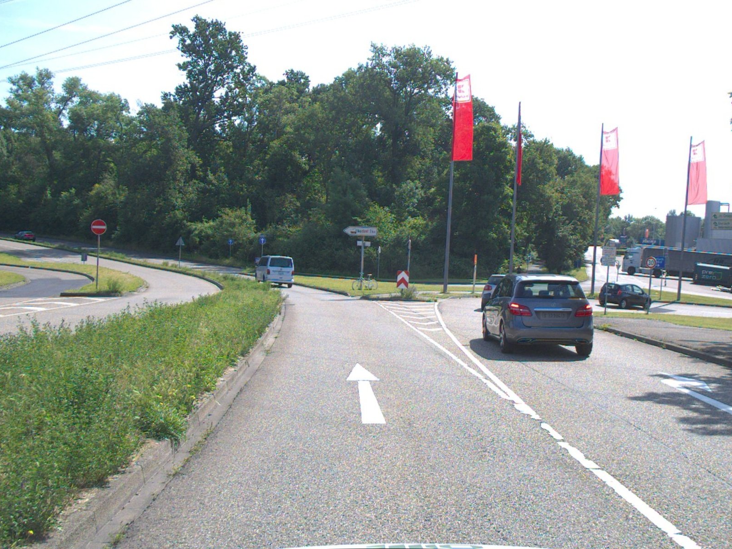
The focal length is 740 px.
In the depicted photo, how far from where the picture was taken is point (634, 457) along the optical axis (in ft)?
20.6

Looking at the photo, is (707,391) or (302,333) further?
(302,333)

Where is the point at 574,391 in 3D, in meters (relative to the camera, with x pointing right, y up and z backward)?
(2.81, -1.50, -9.87)

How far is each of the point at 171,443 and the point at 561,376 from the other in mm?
7131

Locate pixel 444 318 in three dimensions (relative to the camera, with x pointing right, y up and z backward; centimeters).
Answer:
(253, -136, -2382)

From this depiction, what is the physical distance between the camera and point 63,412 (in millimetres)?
4845

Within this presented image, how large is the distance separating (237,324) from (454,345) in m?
4.87

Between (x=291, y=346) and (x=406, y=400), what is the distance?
20.9 feet

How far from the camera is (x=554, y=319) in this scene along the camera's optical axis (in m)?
13.5

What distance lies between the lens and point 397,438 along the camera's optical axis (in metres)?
6.89

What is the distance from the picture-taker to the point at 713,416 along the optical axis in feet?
26.9

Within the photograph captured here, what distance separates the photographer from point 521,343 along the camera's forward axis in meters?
13.7

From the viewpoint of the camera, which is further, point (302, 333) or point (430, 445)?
point (302, 333)

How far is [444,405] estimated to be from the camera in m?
8.62

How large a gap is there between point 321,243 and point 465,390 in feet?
223

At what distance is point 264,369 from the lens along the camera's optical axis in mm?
11494

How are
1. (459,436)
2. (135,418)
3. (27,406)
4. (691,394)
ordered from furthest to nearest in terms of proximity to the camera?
(691,394) → (459,436) → (135,418) → (27,406)

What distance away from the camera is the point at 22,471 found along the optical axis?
4.40m

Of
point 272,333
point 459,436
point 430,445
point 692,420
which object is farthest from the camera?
point 272,333

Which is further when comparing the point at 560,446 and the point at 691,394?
the point at 691,394

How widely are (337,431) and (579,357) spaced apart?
819cm

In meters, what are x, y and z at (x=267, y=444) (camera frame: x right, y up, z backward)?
(-0.87, -1.45, -6.63)

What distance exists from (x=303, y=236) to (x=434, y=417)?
229ft
